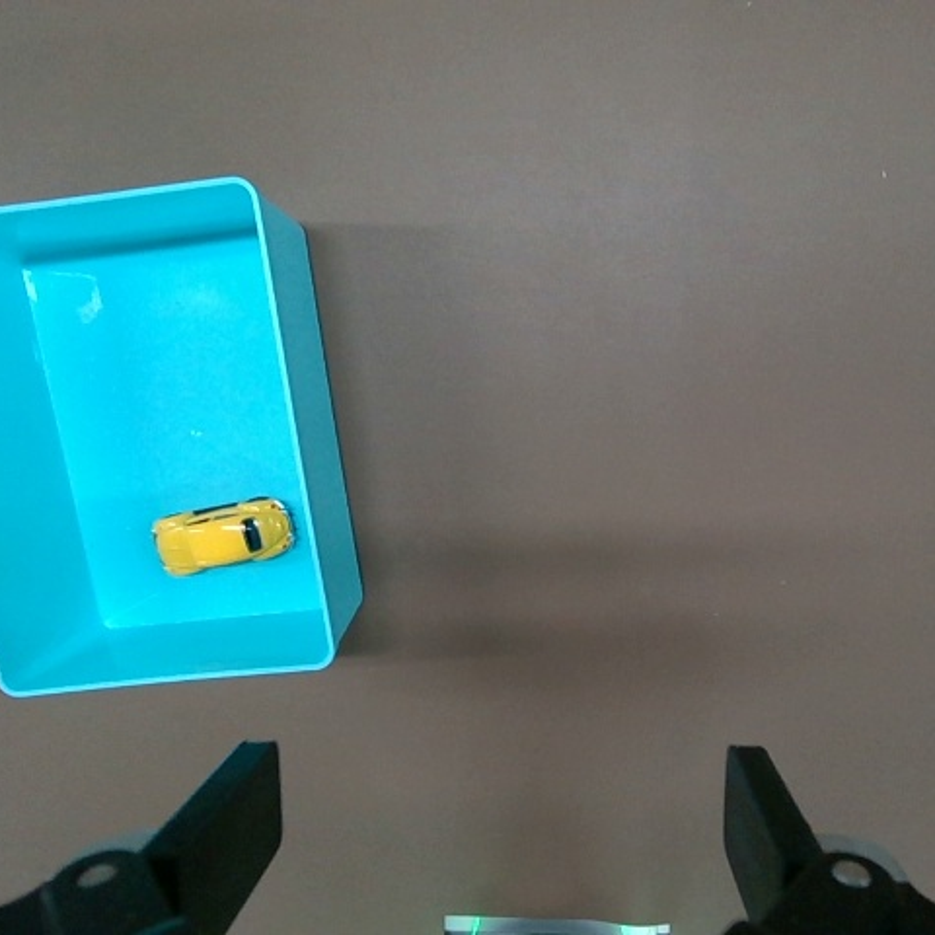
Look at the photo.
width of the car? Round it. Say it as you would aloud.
five centimetres
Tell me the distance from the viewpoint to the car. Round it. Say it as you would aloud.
fifty-five centimetres
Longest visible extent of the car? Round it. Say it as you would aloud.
ten centimetres
